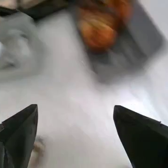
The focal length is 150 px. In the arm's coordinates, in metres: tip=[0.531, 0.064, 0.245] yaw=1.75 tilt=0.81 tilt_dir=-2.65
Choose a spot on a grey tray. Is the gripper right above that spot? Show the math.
Grey tray: at (131, 32)
Spot straight below the gripper: (101, 135)
Gap right in the picture ~ 0.093 m
Gap up in the picture ~ 0.230 m
Picture right, in the arm's axes = (cos(yaw), sin(yaw)) = (cos(1.75), sin(1.75)) = (-0.178, 0.984)
Picture up, in the arm's axes = (-sin(yaw), cos(yaw)) = (-0.984, -0.178)
Move = gap right * picture right + gap up * picture up = 0.093 * (-0.178, 0.984) + 0.230 * (-0.984, -0.178) = (-0.243, 0.051) m
Target = tip + move = (0.531, 0.064) + (-0.243, 0.051) = (0.288, 0.115) m
Length of the move = sqrt((-0.243)**2 + 0.051**2) = 0.248 m
Lined up (within 0.02 m)? 0.248 >= 0.02, so no
